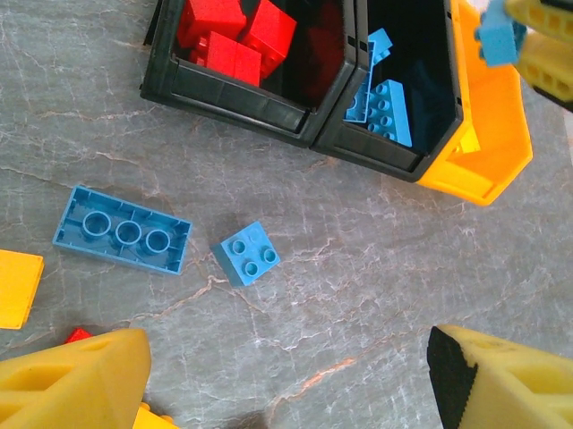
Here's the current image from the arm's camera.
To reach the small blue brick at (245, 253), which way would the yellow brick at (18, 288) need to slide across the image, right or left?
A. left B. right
B
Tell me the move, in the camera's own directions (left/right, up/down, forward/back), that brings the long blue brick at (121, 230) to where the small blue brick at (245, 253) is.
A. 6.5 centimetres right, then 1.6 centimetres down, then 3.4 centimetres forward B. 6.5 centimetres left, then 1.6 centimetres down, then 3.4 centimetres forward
A
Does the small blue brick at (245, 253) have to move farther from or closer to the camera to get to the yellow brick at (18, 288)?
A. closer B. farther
A
